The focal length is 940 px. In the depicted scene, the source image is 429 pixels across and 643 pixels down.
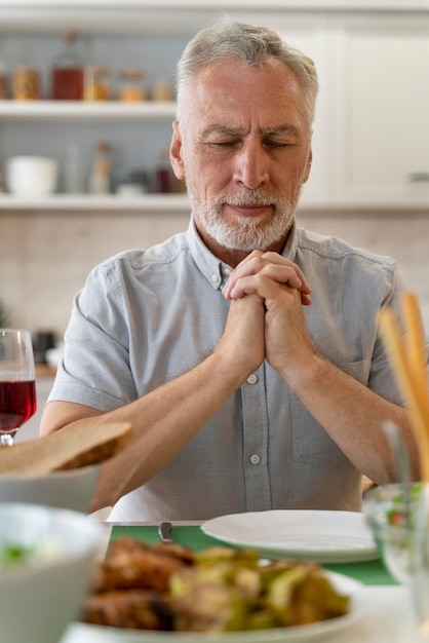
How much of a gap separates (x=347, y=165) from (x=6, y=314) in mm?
1530

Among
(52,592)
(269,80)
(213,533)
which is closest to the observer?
(52,592)

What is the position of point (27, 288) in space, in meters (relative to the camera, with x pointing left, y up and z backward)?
(0.80, 0.14, -4.01)

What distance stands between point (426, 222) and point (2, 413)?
307cm

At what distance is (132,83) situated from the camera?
12.7ft

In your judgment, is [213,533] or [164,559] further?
[213,533]

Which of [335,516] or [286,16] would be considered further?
[286,16]

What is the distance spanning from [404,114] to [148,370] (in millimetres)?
2426

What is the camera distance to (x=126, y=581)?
71 cm

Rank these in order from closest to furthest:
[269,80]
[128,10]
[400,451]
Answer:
[400,451], [269,80], [128,10]

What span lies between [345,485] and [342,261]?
452 millimetres

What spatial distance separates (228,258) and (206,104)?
0.98 ft

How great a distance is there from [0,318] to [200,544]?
9.53 ft

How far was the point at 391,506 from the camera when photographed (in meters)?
0.75

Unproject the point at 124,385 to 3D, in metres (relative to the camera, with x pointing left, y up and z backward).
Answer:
(0.16, -0.12, -1.69)

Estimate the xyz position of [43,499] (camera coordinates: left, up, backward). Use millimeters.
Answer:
(152, -159, -838)

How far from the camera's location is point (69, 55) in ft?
12.6

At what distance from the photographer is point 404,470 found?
0.74 m

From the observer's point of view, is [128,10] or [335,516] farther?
[128,10]

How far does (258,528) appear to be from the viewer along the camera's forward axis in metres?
1.15

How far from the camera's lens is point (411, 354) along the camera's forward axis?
2.49ft

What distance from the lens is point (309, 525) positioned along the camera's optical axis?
3.84 ft

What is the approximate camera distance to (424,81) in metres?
3.79
